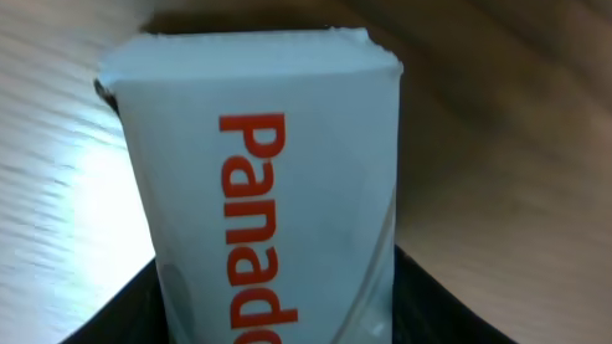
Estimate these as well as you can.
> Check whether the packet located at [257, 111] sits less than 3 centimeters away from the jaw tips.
No.
